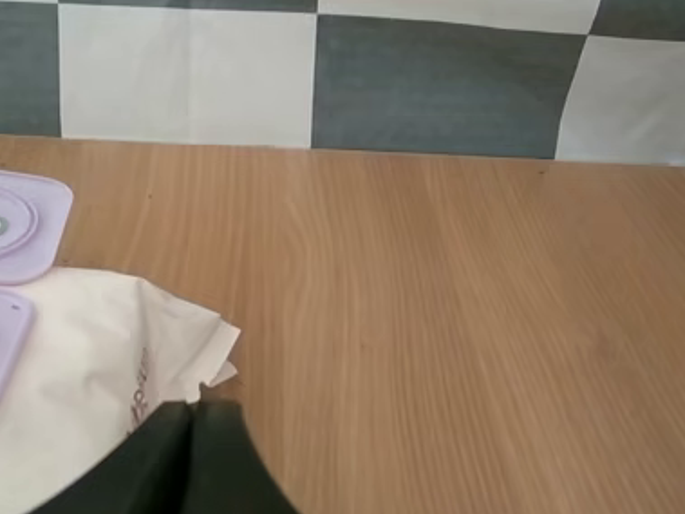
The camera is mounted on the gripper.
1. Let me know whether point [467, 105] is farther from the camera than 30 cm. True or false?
True
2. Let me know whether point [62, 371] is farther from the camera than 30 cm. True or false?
False
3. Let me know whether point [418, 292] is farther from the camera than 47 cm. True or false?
False
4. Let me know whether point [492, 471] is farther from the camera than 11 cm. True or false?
True
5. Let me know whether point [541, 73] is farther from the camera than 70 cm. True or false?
False
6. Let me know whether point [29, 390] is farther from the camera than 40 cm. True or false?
False
